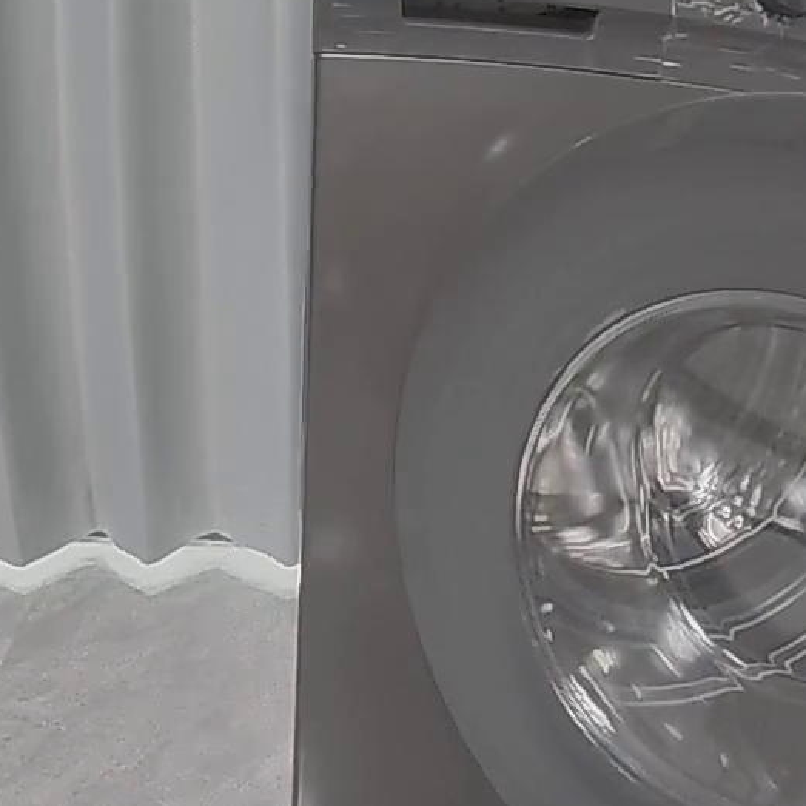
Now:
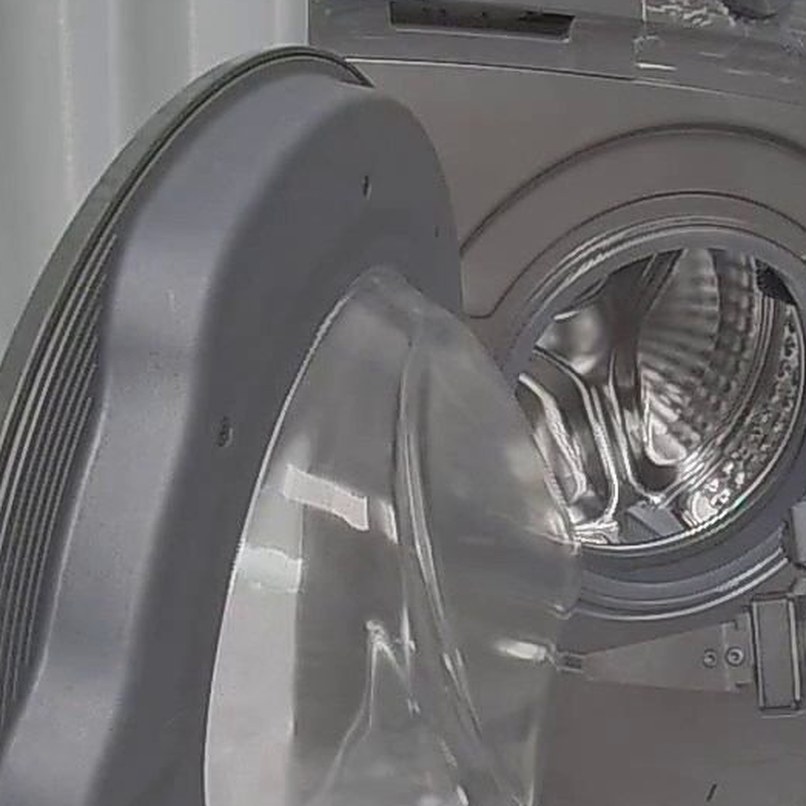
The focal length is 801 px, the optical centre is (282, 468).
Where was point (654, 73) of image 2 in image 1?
[681, 73]
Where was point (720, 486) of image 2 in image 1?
[738, 507]
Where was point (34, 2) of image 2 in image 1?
out of view
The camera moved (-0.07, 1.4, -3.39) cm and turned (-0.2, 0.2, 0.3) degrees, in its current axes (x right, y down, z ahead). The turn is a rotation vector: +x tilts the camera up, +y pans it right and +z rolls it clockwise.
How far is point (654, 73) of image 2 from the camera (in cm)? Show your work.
Same point in image 1: (681, 73)
Lens distortion: too large to triangulate
Depth ≈ 47.0 cm
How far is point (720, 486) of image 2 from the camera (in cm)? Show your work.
Same point in image 1: (738, 507)
Lens distortion: too large to triangulate
Depth ≈ 65.0 cm
